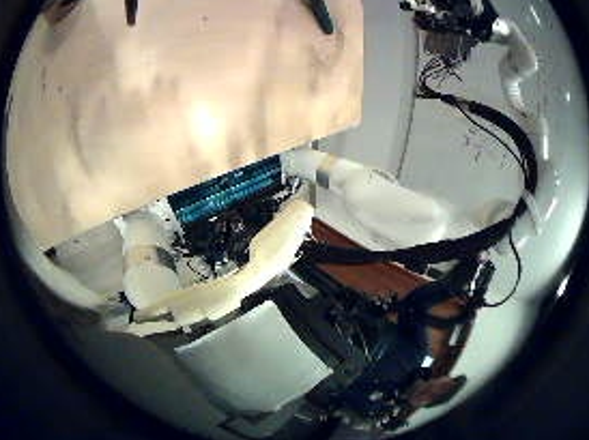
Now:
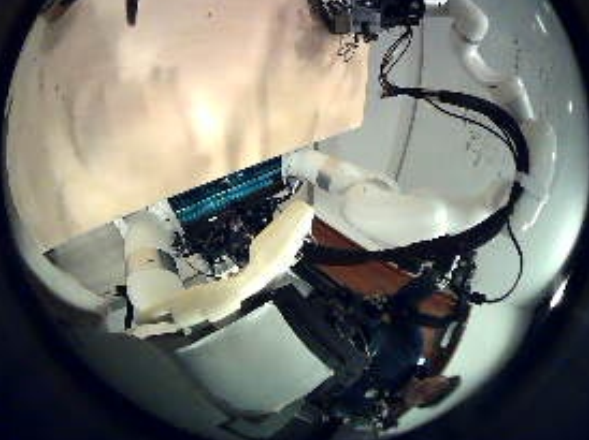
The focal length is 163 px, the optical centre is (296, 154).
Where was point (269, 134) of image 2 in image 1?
[267, 134]
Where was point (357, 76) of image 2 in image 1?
[354, 76]
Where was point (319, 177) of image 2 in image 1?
[318, 176]
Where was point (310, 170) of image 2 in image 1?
[310, 169]
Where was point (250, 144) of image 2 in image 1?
[248, 145]
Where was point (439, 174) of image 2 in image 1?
[439, 173]
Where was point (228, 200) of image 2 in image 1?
[228, 200]
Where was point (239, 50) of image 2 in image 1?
[237, 52]
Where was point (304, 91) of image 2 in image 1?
[301, 91]
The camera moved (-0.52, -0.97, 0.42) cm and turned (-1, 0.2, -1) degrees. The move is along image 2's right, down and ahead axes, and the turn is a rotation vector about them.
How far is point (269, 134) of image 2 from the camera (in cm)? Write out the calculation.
Same point in image 1: (267, 134)
Lens distortion: small
Without the rotation = (267, 134) rotated by (1, -0.2, 1) degrees = (267, 131)
Shift in y = 131 - 134 = -3 px, too small to triangulate
Depth by eye ≈ 38.4 cm
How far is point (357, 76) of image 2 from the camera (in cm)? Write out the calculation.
Same point in image 1: (354, 76)
Lens distortion: too large to triangulate
Depth by eye ≈ 57.5 cm
